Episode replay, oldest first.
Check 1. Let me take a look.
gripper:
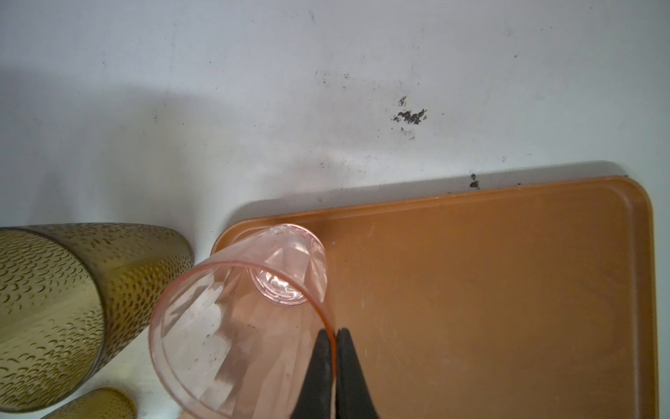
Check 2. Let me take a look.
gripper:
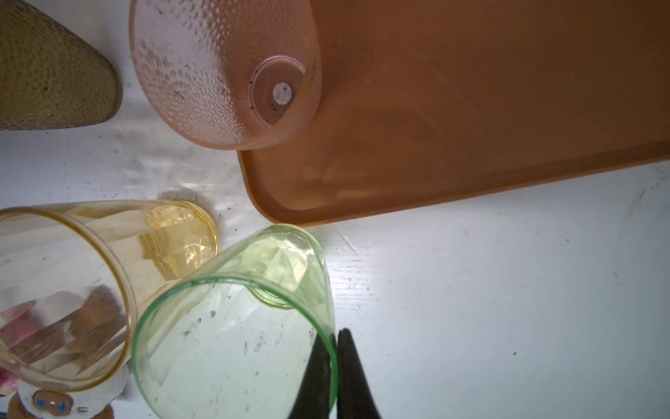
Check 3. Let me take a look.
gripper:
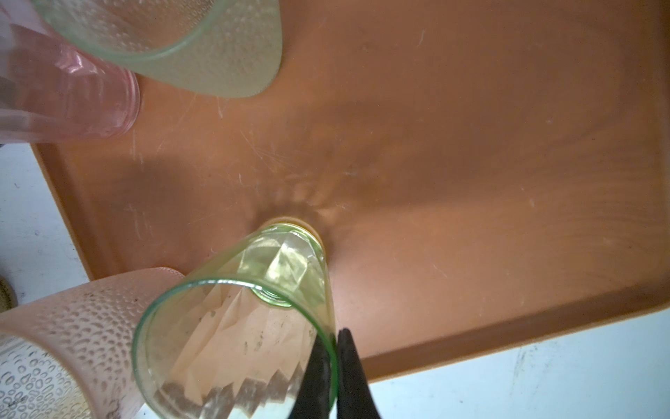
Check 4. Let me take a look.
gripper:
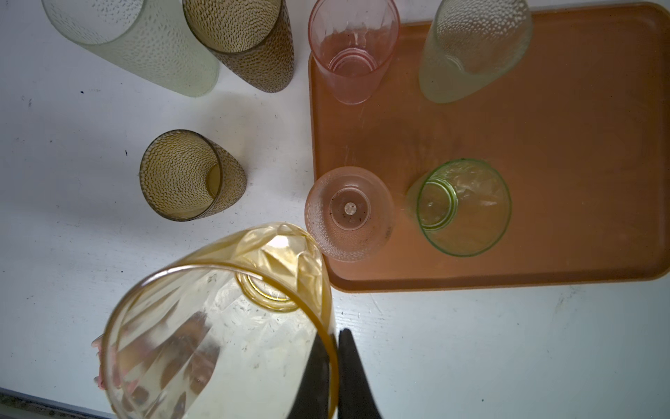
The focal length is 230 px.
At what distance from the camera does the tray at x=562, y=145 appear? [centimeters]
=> 25.5
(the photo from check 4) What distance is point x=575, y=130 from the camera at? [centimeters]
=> 25.3
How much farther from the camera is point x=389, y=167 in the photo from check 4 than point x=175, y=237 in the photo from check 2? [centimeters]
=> 12.5
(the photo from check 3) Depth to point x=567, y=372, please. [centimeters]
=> 16.6
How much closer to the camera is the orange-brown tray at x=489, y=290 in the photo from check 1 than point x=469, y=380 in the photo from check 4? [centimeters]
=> 6.4
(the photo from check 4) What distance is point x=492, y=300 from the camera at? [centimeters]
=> 26.8
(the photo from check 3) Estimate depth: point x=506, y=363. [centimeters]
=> 16.8
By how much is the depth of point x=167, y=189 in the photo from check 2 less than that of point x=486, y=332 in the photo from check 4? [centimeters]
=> 8.3
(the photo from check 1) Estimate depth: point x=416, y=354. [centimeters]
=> 20.8
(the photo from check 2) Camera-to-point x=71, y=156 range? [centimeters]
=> 18.7
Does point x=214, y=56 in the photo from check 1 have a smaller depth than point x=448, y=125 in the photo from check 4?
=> yes
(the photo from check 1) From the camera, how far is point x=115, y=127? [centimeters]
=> 18.9
